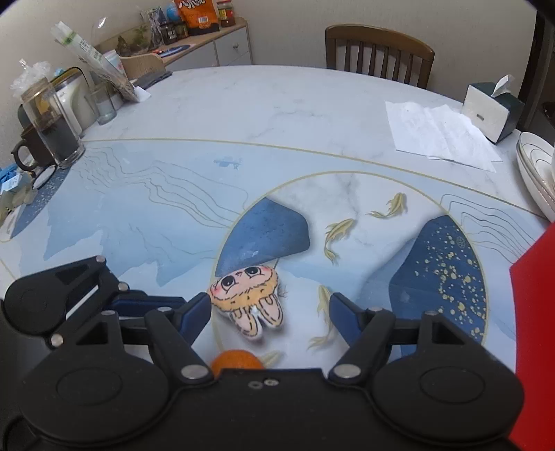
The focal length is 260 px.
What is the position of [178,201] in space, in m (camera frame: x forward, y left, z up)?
(0.266, 0.101, 0.039)

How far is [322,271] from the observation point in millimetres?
205

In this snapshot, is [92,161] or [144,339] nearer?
[144,339]

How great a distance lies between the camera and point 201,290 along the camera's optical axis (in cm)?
20.5

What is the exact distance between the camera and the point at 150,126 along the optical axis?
382mm

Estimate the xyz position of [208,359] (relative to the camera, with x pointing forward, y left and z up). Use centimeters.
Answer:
(17.1, 4.7, -8.9)

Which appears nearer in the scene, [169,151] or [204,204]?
[204,204]

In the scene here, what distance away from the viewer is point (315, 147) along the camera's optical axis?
0.972 ft

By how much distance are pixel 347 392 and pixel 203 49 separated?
965mm

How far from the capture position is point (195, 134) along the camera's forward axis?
341 millimetres

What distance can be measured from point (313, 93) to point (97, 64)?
0.441 m

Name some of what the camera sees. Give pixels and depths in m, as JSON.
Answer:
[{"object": "table", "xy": [277, 114], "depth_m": 0.350}, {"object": "small plush toy", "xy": [248, 301], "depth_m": 0.165}]

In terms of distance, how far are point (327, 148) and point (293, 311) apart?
201 mm

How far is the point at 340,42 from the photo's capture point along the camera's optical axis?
2.735 feet

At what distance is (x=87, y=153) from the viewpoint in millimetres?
373

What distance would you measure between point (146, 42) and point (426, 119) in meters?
0.960

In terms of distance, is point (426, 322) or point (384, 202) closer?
point (426, 322)

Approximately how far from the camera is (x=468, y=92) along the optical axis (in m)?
0.287
